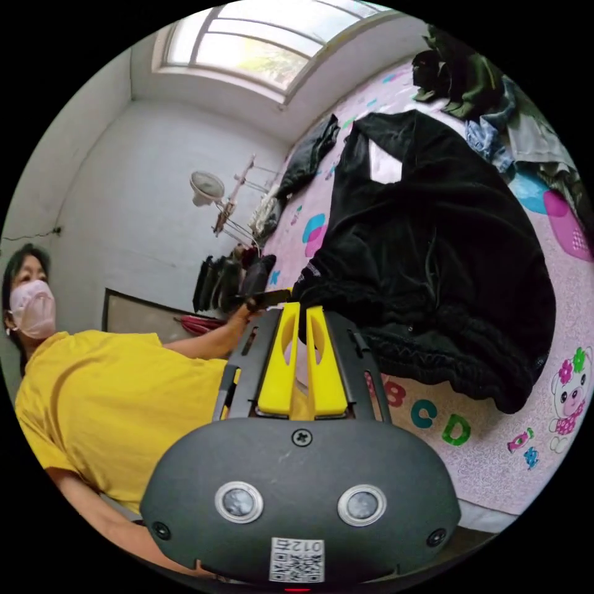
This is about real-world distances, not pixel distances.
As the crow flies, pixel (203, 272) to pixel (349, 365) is 139.2 cm.
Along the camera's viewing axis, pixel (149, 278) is 132.5 cm out.
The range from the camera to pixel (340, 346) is 8.3 cm.
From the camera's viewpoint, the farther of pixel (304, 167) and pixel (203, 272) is pixel (203, 272).
